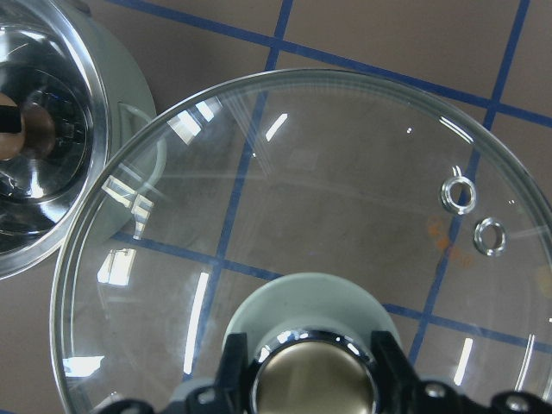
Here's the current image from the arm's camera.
1. which of point (29, 96) and point (307, 341) does the camera see from farther away
[1] point (29, 96)
[2] point (307, 341)
[1]
2. Is point (421, 258) or point (492, 173) the nearer one?
[1] point (492, 173)
[2] point (421, 258)
[1]
3. I'd like the distance from the camera to point (472, 111).
[1] 1.915 metres
[2] 0.417 metres
[3] 0.195 metres
[4] 0.894 metres
[2]
4. Give the 3D distance separating point (307, 341) and point (285, 73).
[1] 0.140 metres
[2] 0.528 metres
[3] 0.072 metres
[4] 0.272 metres
[1]
